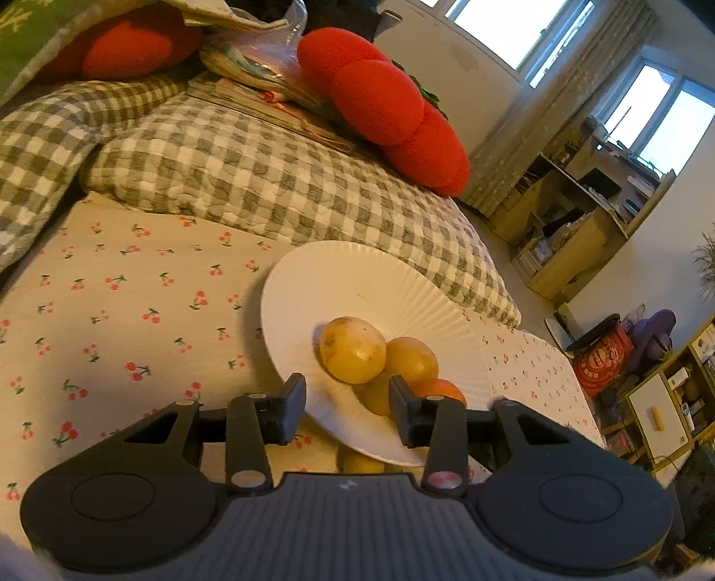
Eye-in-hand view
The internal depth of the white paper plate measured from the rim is 33 millimeters.
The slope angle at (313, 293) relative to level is 29°.
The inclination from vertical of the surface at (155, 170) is 33°.
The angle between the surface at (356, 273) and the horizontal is 31°.
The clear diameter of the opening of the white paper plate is 194 millimeters.
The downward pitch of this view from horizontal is 36°.
